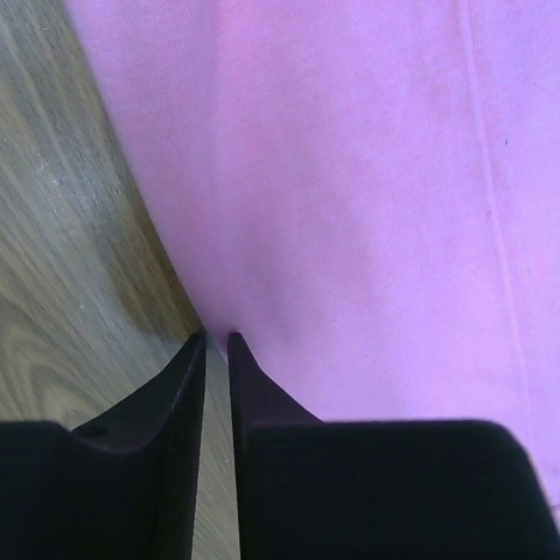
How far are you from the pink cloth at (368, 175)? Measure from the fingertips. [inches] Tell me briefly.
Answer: The pink cloth at (368, 175) lies roughly 2.7in from the fingertips.
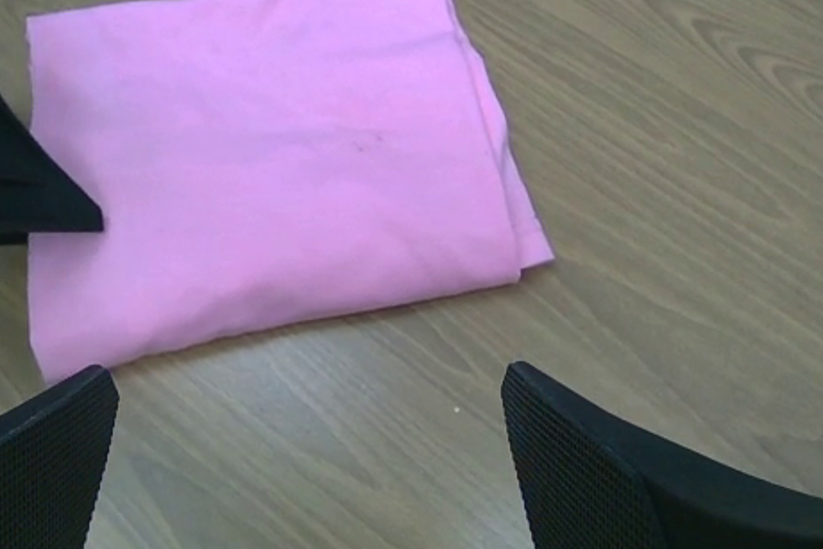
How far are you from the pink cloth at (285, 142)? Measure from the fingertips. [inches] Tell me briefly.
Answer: The pink cloth at (285, 142) lies roughly 10.2in from the fingertips.
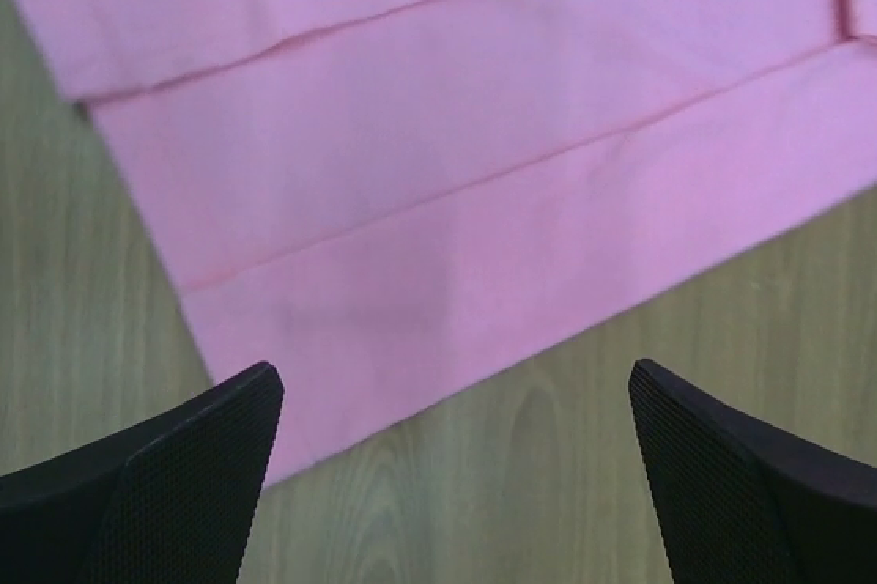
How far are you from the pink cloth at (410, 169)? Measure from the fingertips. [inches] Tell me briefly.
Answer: The pink cloth at (410, 169) lies roughly 5.3in from the fingertips.
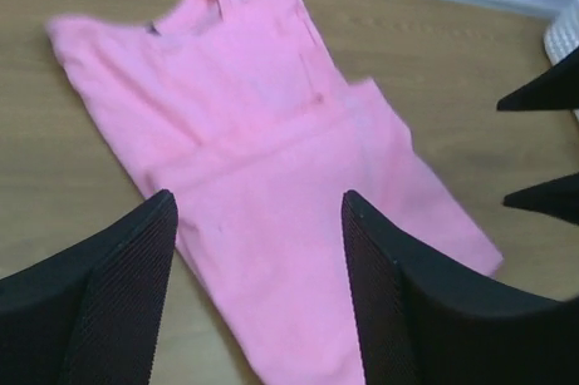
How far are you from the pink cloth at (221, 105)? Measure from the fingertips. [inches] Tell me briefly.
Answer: The pink cloth at (221, 105) lies roughly 11.3in from the fingertips.
